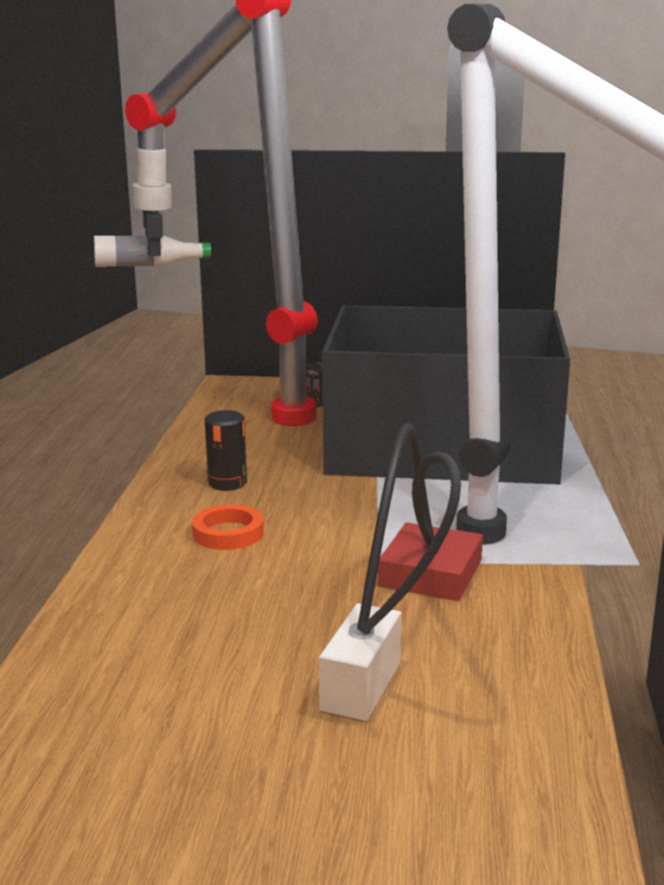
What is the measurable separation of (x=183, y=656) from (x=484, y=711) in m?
0.376

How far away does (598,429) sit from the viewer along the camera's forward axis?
13.271 ft

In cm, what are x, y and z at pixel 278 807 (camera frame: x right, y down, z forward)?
(-5.3, 36.7, 108.8)

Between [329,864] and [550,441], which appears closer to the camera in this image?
[329,864]

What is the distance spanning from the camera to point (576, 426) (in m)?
4.080

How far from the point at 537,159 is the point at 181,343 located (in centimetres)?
317.0

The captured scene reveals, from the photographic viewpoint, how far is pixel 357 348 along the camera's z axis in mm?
2073

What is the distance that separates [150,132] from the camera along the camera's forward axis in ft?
6.819

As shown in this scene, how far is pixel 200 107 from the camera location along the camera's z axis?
5208 mm

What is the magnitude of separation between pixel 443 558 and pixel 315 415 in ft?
2.221

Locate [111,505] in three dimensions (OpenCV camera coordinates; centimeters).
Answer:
(-70.6, 20.0, 346.2)

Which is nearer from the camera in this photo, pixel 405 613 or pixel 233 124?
pixel 405 613

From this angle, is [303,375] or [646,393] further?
[646,393]

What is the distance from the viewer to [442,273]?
7.425 feet

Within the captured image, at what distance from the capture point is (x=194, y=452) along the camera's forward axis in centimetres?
195.8

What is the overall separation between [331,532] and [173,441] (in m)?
0.481

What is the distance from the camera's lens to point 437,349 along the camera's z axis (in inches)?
80.89
